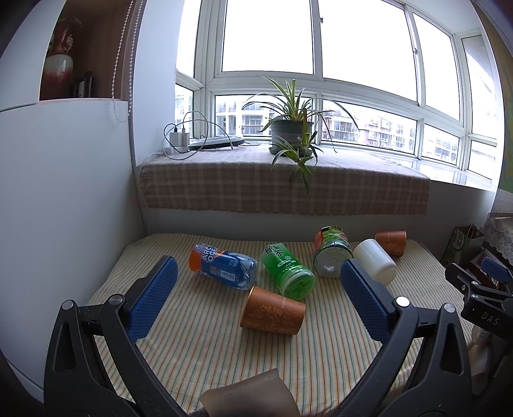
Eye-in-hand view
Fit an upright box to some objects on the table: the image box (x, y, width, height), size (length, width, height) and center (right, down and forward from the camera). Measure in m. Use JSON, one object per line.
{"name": "brown paper cup", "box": [240, 285, 66, 50], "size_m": [0.084, 0.043, 0.067], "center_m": [0.024, 0.160, 0.255]}

